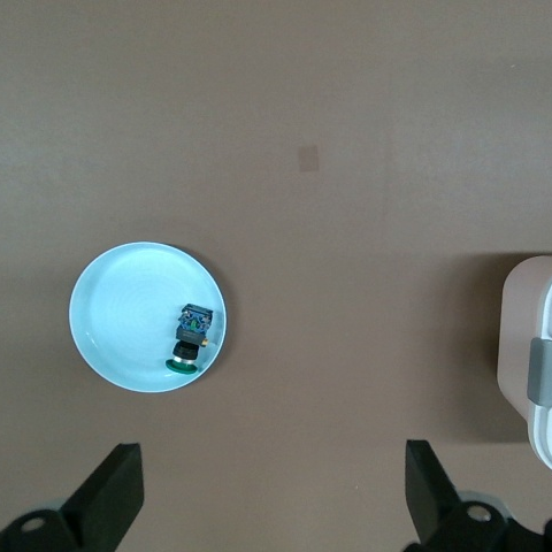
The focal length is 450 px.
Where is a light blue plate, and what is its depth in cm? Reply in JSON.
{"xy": [131, 293], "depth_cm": 53.9}
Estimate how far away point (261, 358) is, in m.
0.560
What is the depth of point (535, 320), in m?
0.422
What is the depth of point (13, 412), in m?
0.558
